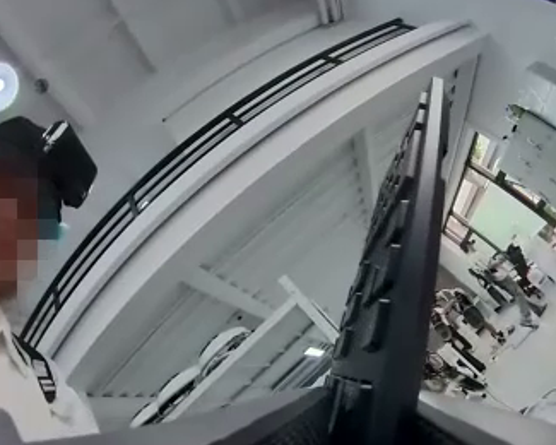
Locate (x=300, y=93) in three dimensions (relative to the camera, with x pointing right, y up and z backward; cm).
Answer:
(14.2, 106.4, -207.9)

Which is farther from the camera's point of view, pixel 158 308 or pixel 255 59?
pixel 255 59

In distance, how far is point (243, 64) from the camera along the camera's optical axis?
3.700 metres

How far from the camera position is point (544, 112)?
1.652m

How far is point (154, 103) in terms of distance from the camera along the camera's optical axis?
12.161 feet

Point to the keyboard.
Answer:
(389, 344)

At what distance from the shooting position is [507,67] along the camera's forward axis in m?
1.997

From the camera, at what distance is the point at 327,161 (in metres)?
2.514

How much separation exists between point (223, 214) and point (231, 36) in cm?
331.1

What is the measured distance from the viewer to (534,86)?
1631 mm

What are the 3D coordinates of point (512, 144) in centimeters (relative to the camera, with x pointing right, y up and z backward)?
(255.5, 101.5, -213.3)

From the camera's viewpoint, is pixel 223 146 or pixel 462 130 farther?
pixel 462 130

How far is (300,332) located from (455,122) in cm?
358.6

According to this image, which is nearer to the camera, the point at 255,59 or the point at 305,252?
the point at 305,252

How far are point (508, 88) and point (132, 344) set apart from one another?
4.947m

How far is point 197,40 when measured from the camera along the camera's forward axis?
3.706 m

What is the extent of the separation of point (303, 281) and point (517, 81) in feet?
12.332

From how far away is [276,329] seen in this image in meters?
1.410
